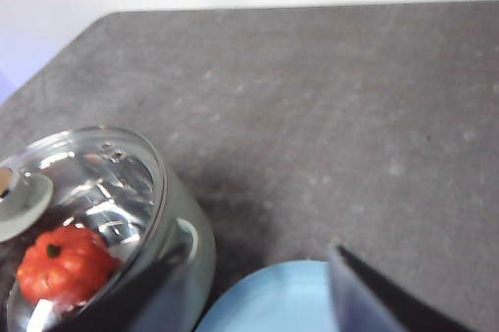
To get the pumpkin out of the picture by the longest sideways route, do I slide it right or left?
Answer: Right
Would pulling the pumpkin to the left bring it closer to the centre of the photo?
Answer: No
